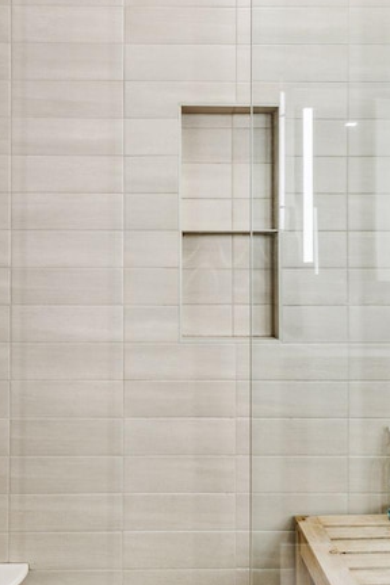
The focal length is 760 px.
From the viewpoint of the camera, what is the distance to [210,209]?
2.28 metres

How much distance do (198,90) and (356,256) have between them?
4.29ft

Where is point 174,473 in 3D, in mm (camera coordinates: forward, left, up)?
(2216, 62, -522)

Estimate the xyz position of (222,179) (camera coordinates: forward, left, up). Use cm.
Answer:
(228, -8, 34)

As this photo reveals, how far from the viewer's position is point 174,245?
86.7 inches

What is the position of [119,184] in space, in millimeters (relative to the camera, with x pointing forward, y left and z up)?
(2189, 219, 313)

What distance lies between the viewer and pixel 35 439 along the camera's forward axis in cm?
220

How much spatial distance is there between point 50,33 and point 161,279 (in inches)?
30.7

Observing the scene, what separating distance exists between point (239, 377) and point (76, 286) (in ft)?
1.77

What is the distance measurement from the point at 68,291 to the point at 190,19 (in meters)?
0.87

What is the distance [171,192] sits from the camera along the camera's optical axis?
7.21ft

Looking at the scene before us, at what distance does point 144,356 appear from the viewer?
2.21 m

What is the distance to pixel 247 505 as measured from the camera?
223cm

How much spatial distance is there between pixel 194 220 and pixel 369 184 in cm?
131

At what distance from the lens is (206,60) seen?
2188mm

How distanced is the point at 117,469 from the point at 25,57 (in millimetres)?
1217

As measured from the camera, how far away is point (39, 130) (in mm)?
2178

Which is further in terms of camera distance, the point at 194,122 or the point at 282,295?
the point at 194,122

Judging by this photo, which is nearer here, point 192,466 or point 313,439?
point 313,439

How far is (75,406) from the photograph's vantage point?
86.6 inches

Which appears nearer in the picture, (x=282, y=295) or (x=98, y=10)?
(x=282, y=295)
